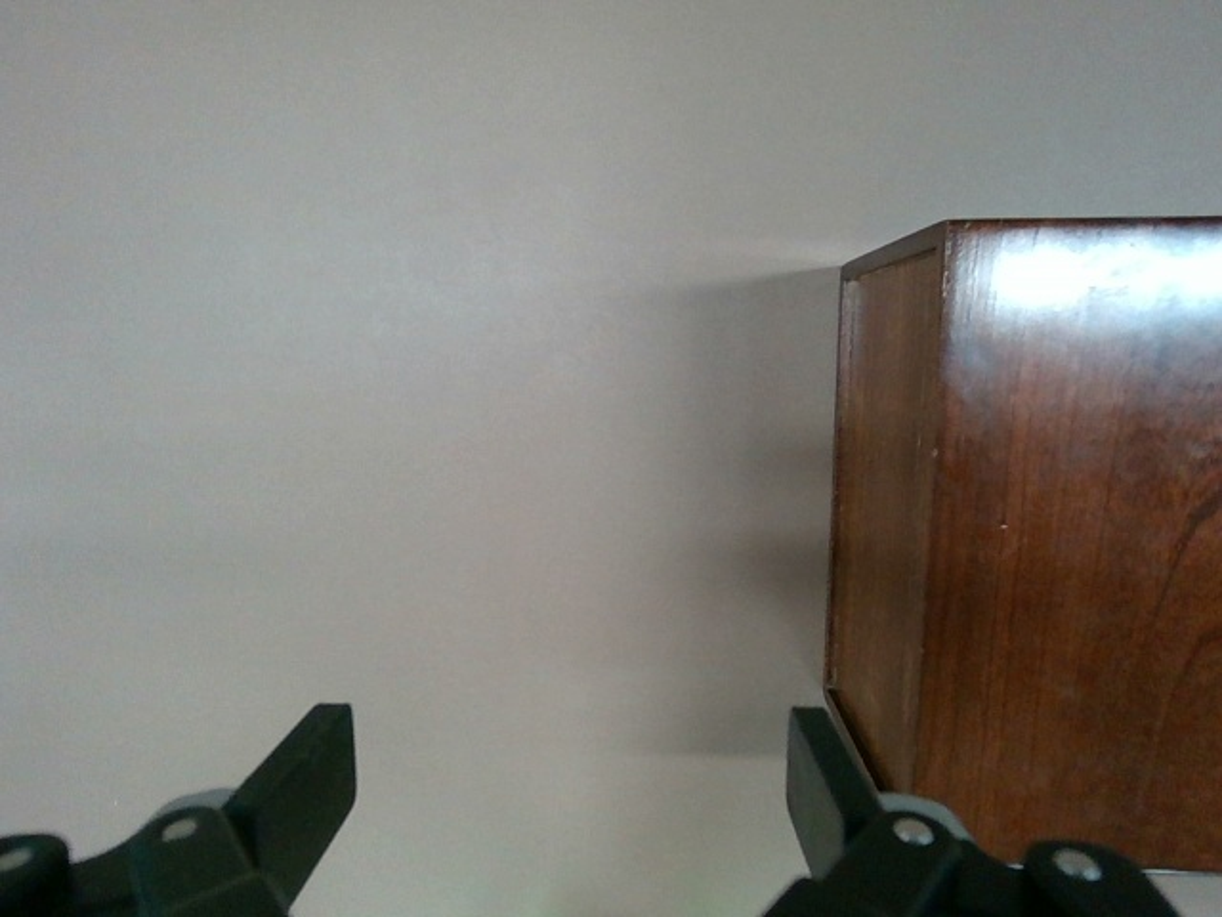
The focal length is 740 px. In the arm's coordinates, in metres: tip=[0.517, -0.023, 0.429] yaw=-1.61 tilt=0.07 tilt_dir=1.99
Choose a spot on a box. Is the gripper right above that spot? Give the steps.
Box: at (1068, 537)
Spot straight below the gripper: (637, 480)
Gap right in the image ≈ 0.226 m
Gap up in the image ≈ -0.003 m
Image right, in the arm's axes = (cos(yaw), sin(yaw)) = (cos(-1.61), sin(-1.61)) = (-0.039, -0.999)
Image up, in the arm's axes = (-sin(yaw), cos(yaw)) = (0.999, -0.039)
Move = gap right × image right + gap up × image up = 0.226 × (-0.039, -0.999) + (-0.003) × (0.999, -0.039) = (-0.012, -0.226) m
Goal = tip + move = (0.517, -0.023) + (-0.012, -0.226) = (0.505, -0.249) m
Length of the move = √((-0.012)² + (-0.226)²) = 0.226 m
Lined up (within 0.02 m)? 0.226 ≥ 0.02, so no
